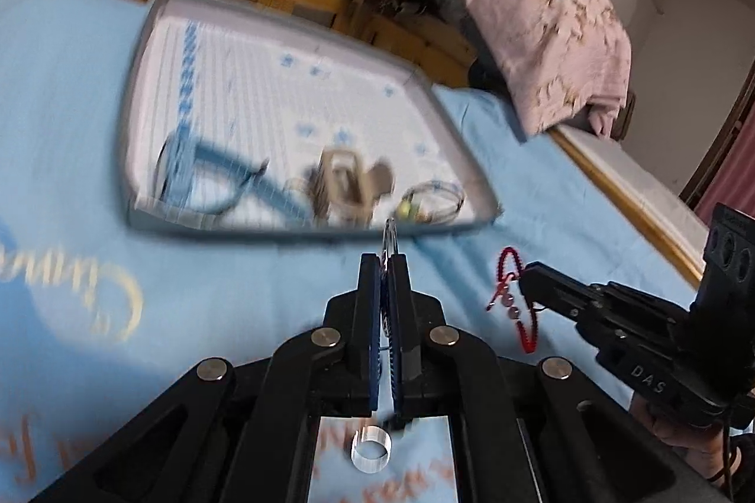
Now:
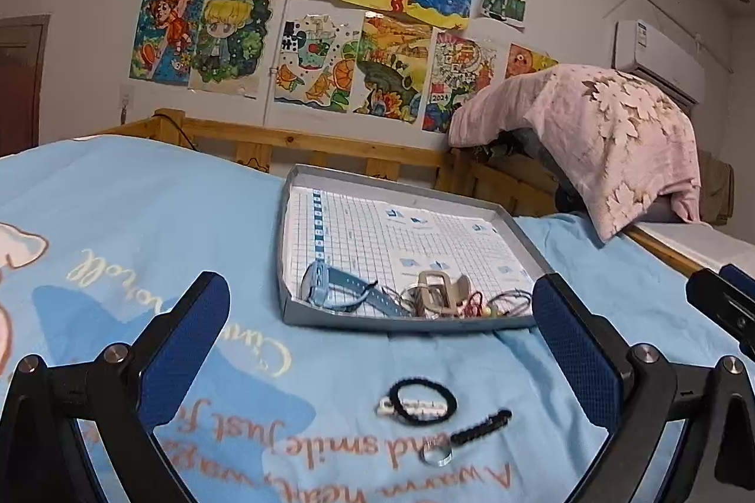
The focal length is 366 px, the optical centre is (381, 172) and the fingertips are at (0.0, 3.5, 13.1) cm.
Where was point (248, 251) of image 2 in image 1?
[82, 114]
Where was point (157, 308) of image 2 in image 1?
out of view
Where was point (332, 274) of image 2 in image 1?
[200, 152]
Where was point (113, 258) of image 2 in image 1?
out of view
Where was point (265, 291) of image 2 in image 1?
[103, 178]
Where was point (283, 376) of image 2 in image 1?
[132, 338]
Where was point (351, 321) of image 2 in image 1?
[226, 230]
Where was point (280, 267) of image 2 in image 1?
[124, 140]
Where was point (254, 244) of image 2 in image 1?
[93, 102]
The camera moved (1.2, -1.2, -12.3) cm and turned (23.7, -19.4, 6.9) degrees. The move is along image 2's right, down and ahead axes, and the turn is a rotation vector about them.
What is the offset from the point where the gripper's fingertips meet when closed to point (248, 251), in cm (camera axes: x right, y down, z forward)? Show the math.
In image 1: (82, 114)
Lens distortion: too large to triangulate
Depth by eye ≈ 34.7 cm
Right of the camera ≈ -13.5 cm
Down from the camera ≈ 7.9 cm
From the fingertips = (right, down, depth) - fingertips = (-13.5, 7.9, 34.7) - (0.0, 3.5, 13.1) = (-13.5, 4.4, 21.6) cm
Would closing now pinch that exact spot? no
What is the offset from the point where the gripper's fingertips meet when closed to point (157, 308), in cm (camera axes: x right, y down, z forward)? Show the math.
In image 1: out of view, so can't triangulate
Depth by eye ≈ 23.0 cm
Right of the camera ≈ -17.4 cm
Down from the camera ≈ 10.5 cm
From the fingertips = (right, down, depth) - fingertips = (-17.4, 10.5, 23.0) - (0.0, 3.5, 13.1) = (-17.4, 7.0, 9.9) cm
Would closing now pinch that exact spot? no
